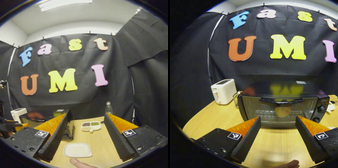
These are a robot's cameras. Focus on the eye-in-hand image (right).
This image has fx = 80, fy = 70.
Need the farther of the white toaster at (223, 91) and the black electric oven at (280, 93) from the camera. the white toaster
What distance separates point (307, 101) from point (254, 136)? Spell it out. one hundred ninety-three millimetres
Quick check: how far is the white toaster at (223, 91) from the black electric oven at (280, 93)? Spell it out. three hundred eighty-two millimetres
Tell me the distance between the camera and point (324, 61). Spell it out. four hundred sixty millimetres
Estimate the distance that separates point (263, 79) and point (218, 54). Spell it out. five hundred ninety-five millimetres
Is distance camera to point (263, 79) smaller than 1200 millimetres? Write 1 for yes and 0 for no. 1
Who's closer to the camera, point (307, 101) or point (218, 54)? point (307, 101)
